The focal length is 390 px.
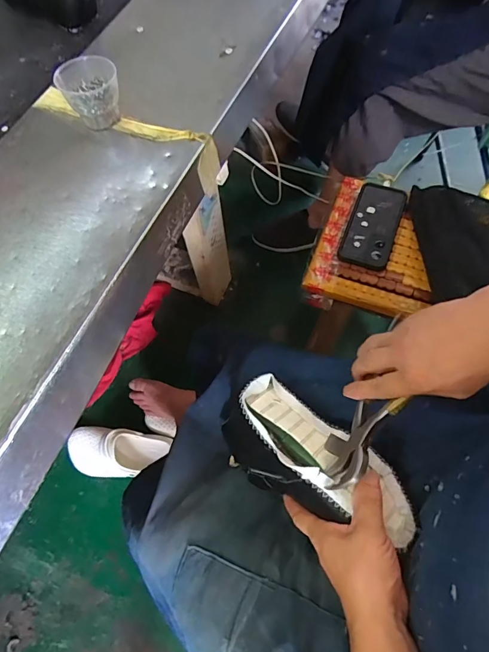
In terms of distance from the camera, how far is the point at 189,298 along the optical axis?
3.726 feet

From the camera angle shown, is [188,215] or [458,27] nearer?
[188,215]

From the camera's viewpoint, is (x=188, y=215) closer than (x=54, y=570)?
Yes

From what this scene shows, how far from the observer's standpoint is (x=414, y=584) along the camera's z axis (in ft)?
1.150

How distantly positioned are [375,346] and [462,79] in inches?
26.31

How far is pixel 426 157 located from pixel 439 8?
0.526 m

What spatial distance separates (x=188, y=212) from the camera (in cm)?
43.7

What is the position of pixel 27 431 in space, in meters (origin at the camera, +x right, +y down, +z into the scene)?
(-0.178, 0.086, 0.323)

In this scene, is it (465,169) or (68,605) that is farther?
(465,169)

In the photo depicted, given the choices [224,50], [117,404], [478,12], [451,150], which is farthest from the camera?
[451,150]

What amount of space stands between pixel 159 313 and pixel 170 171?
2.388 ft

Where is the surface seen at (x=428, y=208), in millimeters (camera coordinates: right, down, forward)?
(287, -183, 614)

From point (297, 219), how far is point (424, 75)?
519 millimetres

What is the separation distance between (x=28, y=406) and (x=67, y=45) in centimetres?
55.4

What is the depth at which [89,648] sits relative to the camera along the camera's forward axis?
2.760ft

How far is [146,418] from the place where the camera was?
0.976 m

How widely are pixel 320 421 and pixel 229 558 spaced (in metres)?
0.182

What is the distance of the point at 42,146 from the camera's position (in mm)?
443

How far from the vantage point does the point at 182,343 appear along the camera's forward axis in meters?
1.137

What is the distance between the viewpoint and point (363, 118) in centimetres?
85.2

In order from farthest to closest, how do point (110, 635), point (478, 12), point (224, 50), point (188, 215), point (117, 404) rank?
point (117, 404) → point (110, 635) → point (478, 12) → point (224, 50) → point (188, 215)

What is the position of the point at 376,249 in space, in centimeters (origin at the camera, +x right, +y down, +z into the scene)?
(21.6, -12.6, 64.6)

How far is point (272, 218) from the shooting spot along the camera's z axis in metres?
1.247
